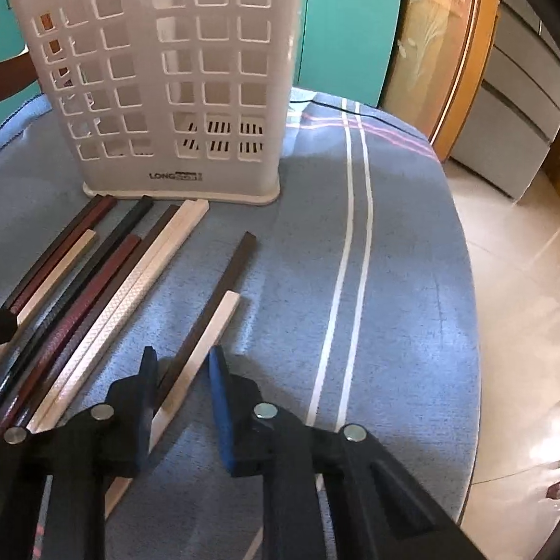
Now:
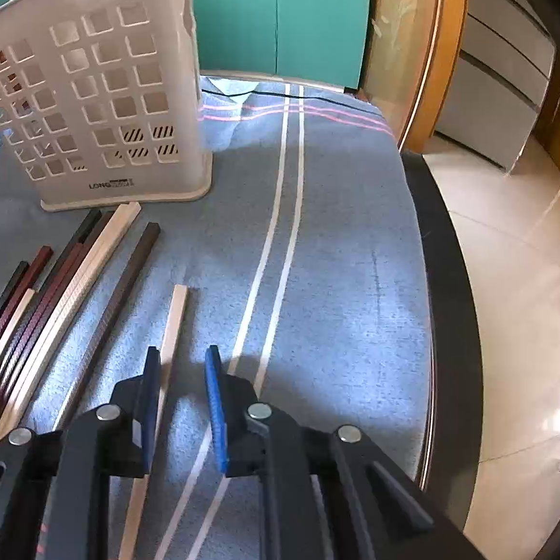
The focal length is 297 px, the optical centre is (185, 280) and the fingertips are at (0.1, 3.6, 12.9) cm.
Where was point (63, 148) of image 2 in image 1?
[130, 128]
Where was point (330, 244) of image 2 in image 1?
[398, 266]
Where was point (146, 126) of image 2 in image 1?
[237, 118]
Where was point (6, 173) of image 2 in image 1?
[39, 152]
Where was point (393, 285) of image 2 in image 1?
[453, 311]
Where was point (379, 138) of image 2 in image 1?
[430, 165]
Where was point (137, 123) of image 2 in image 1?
[227, 113]
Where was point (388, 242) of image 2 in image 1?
[447, 269]
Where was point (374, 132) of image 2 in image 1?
[425, 158]
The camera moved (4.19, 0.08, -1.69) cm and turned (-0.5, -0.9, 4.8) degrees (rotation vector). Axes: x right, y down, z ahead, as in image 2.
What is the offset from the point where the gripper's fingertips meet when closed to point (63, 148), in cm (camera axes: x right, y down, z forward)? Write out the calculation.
Same point in image 1: (130, 128)
Lens distortion: too large to triangulate
Depth ≈ 16.4 cm
Right of the camera ≈ -7.7 cm
Down from the camera ≈ -8.4 cm
From the fingertips = (right, down, depth) − fingertips = (-7.7, -8.4, 16.4) − (0.1, 3.6, 12.9) = (-7.8, -12.0, 3.5) cm
If I closed now, would that point be between the fingertips? no
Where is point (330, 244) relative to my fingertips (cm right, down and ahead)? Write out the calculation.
Same point in image 1: (398, 266)
Lens distortion: too large to triangulate
Depth ≈ 15.1 cm
Right of the camera ≈ 8.2 cm
Down from the camera ≈ -2.0 cm
From the fingertips = (right, down, depth) − fingertips = (8.2, -2.0, 15.1) − (0.1, 3.6, 12.9) = (8.1, -5.6, 2.2) cm
If I closed now, would that point be between the fingertips? no
